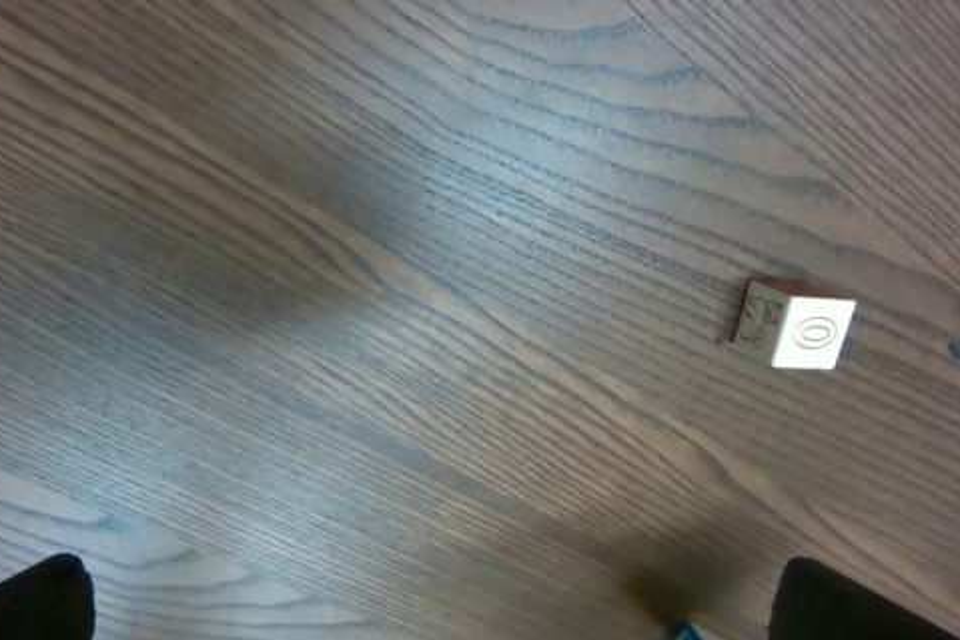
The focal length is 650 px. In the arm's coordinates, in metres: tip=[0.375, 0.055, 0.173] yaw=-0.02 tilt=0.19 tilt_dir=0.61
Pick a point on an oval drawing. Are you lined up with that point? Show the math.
Oval drawing: pixel (816, 330)
Spot straight below the gripper: (352, 296)
Offset right in the image ≈ 0.186 m
Offset up in the image ≈ -0.011 m
Image right, in the arm's axes = (cos(yaw), sin(yaw)) = (cos(-0.02), sin(-0.02)) = (1.000, -0.020)
Image up, in the arm's axes = (-sin(yaw), cos(yaw)) = (0.020, 1.000)
Move = offset right × image right + offset up × image up = 0.186 × (1.000, -0.020) + (-0.011) × (0.020, 1.000) = (0.186, -0.015) m
Target = tip + move = (0.375, 0.055) + (0.186, -0.015) = (0.561, 0.040) m
Length of the move = √(0.186² + (-0.015)²) = 0.187 m
Lined up (within 0.02 m)? 0.187 ≥ 0.02, so no
